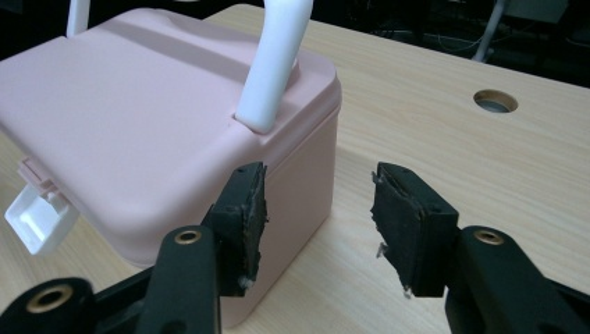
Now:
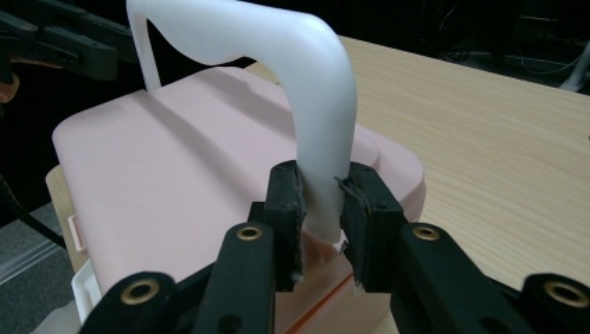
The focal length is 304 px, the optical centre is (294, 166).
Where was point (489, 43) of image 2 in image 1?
[410, 22]
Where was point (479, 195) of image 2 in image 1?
[382, 152]
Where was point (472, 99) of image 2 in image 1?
[381, 66]
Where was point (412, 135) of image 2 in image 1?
hidden
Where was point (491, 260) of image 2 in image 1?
hidden
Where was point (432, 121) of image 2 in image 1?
[344, 88]
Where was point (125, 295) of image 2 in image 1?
on the gripper
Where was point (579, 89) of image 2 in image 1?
[483, 64]
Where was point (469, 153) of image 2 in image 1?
[376, 115]
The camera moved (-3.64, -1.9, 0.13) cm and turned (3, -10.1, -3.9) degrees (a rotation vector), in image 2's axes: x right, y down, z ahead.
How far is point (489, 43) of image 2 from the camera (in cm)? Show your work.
Same point in image 1: (410, 22)
Lens distortion: small
With the camera's turn undone = (410, 22) rotated by (-3, 10.1, 3.9) degrees = (483, 40)
Parallax in x = 483 − 489 = -6 px, too small to triangulate
Estimated depth ≈ 152.7 cm
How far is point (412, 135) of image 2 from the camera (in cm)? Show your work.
Same point in image 1: hidden, so can't triangulate
Estimated depth ≈ 39.0 cm
